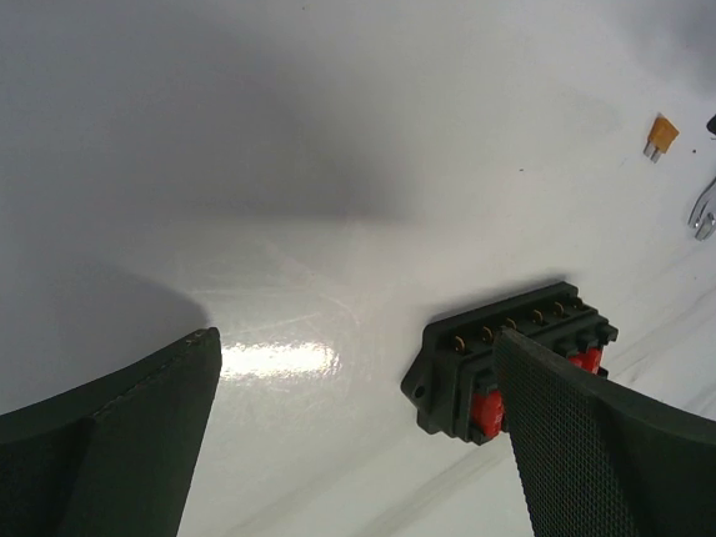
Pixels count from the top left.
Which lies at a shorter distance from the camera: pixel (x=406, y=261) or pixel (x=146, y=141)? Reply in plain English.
Pixel (x=146, y=141) is the nearer one.
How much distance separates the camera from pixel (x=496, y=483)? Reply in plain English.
It's roughly 11.0 inches from the lens.
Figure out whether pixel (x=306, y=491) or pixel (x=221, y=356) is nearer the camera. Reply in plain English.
Pixel (x=221, y=356).
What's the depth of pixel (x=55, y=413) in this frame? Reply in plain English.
About 3.2 inches.
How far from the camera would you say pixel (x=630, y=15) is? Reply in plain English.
Close to 8.3 inches.
